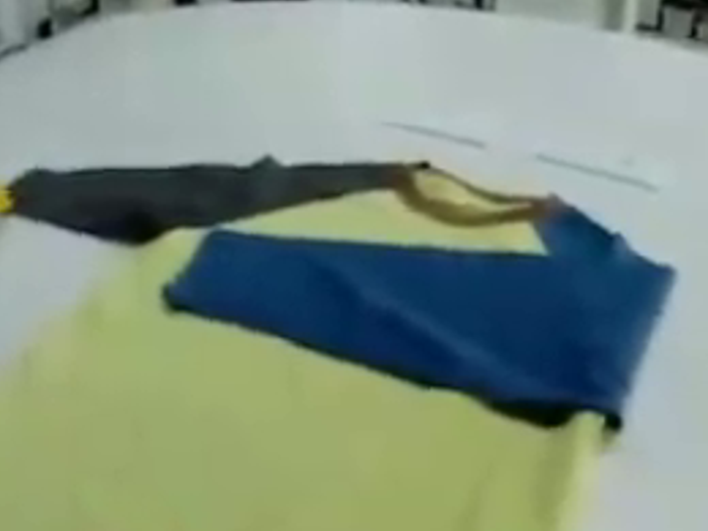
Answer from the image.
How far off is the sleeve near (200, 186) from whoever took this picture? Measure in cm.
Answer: Estimated at 50.1 centimetres.
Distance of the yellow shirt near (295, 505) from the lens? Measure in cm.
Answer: Roughly 24.0 centimetres from the viewpoint.
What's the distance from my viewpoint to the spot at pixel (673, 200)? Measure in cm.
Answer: Estimated at 41.3 centimetres.
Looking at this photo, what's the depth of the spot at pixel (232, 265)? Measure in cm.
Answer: The camera is 39.0 centimetres from the spot at pixel (232, 265).
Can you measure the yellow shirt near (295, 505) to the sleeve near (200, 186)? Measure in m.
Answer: roughly 0.334 metres
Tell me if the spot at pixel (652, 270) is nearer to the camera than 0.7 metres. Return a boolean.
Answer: True
